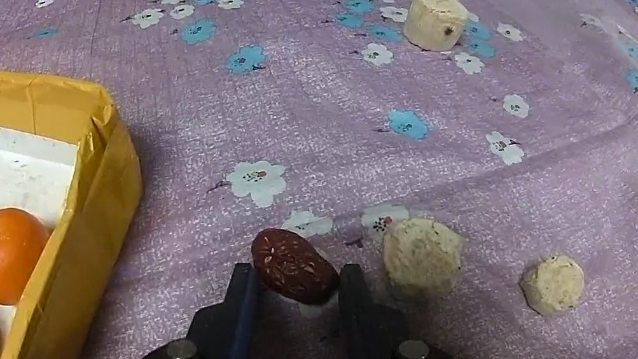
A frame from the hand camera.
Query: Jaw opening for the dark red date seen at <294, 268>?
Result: 1.9 cm.
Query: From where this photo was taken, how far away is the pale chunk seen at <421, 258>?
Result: 11.6 cm.
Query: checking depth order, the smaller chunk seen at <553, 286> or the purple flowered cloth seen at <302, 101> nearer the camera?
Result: The smaller chunk.
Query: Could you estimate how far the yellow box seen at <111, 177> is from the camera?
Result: 11.7 cm.
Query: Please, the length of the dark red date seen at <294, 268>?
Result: 3.0 cm.
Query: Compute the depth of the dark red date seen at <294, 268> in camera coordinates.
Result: 11.6 cm.
